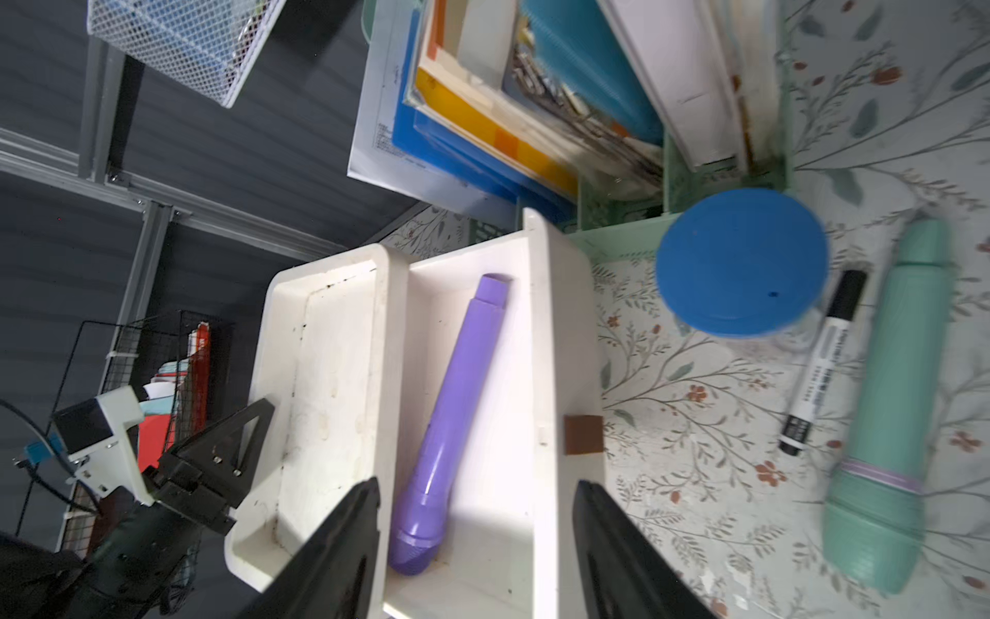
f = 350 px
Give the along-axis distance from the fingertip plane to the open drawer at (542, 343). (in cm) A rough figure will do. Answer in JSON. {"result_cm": 11}
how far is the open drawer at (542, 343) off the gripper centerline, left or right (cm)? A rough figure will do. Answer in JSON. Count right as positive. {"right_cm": 4}
